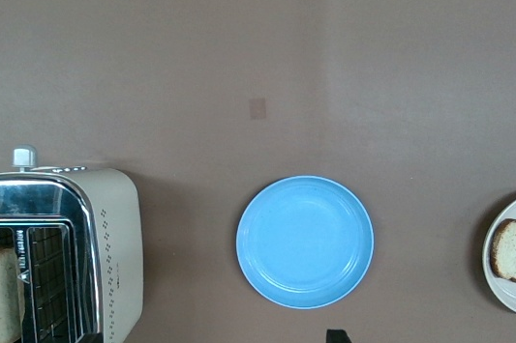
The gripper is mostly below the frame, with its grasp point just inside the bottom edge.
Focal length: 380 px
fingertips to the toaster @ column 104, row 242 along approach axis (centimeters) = 24.6
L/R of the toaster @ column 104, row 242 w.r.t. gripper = left
